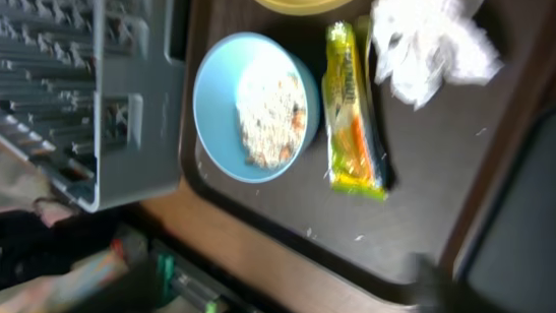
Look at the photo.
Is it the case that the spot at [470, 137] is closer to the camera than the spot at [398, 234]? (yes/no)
yes
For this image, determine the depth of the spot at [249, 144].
approx. 31.4 centimeters
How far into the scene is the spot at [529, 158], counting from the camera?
approx. 20.3 centimeters
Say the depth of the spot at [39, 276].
approx. 38.5 centimeters
